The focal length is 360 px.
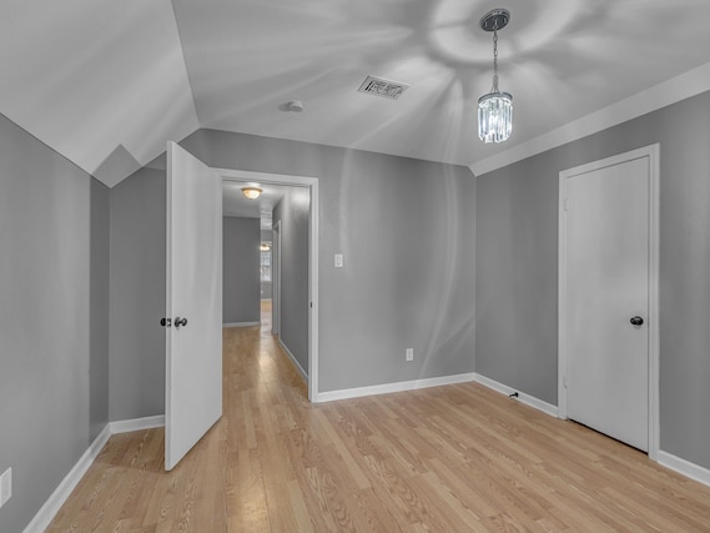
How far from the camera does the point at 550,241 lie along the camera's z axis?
9.97ft

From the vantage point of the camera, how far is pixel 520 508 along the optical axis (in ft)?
5.96

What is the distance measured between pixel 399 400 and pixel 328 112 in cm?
258

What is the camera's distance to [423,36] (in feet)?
5.83

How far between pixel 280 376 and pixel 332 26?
350 cm

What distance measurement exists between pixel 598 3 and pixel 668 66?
2.86 ft

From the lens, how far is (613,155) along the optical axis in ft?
8.27

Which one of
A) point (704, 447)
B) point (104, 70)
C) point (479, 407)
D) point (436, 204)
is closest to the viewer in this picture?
point (104, 70)

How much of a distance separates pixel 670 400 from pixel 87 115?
146 inches

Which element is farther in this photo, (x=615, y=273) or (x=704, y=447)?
(x=615, y=273)

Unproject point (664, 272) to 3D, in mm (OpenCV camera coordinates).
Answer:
(1995, 40, 2217)

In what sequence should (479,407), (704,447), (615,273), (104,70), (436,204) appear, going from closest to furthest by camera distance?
(104,70) < (704,447) < (615,273) < (479,407) < (436,204)

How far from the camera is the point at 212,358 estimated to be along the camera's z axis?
285 cm

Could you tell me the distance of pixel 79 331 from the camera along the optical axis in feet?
7.30

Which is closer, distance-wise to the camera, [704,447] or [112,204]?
[704,447]

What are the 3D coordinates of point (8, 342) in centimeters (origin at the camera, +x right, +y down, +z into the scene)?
(-143, 31, 153)

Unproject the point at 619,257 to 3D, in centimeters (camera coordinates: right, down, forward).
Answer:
(191, -6, 249)

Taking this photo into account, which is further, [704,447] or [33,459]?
[704,447]

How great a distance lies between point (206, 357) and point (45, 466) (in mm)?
1051

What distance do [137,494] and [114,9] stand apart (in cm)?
232

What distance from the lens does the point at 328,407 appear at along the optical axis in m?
3.19

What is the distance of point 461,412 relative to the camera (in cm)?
304

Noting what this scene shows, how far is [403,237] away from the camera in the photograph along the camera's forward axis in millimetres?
3635
